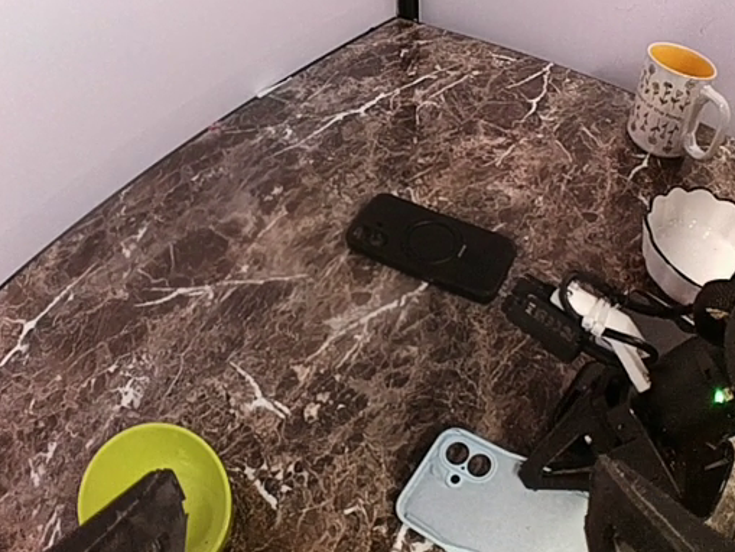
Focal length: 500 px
Measured against the claw, the lime green bowl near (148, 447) lies left.
Lining my fingers up with the black phone takes a sideways move of 2.1 inches to the right.
The range from the camera to the black phone is 17.5 inches.
The lime green bowl lies ahead of the gripper tips, along the gripper axis, by 6.1 inches.
